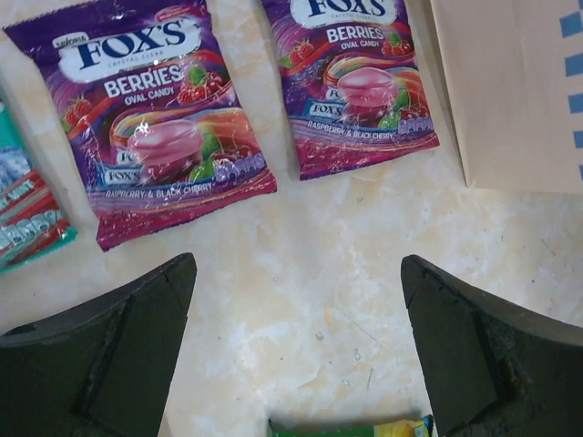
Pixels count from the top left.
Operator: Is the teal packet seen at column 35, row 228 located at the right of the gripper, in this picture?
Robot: No.
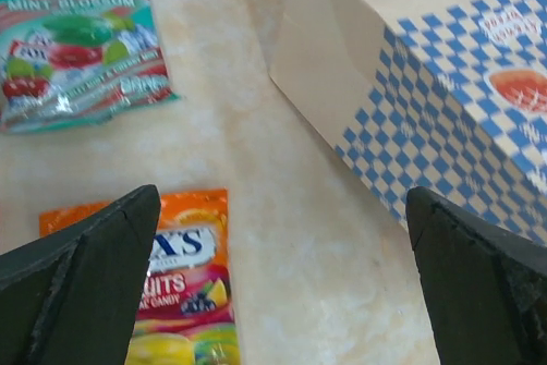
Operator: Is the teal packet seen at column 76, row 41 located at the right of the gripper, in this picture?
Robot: No.
